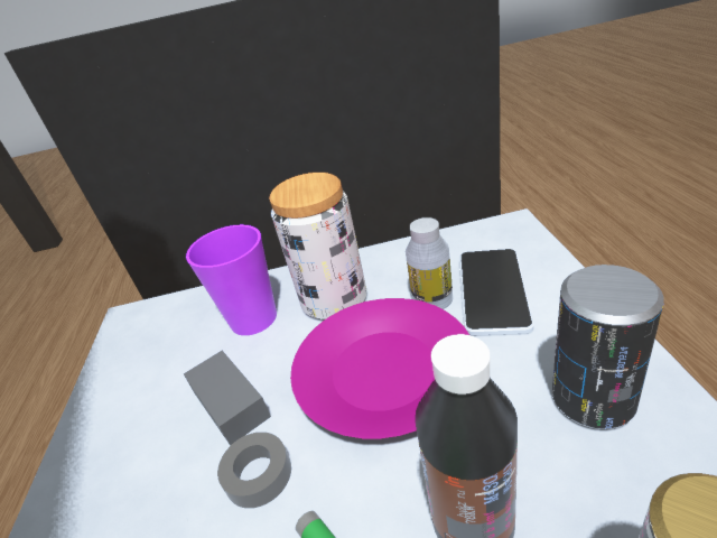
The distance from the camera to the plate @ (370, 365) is 0.484 m.
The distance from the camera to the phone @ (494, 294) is 0.531 m.
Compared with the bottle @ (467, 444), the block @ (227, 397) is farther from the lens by 0.193 m.
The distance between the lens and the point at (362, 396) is 0.454 m.
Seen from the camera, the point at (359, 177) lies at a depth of 0.743 m.
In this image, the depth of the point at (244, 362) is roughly 0.526 m.
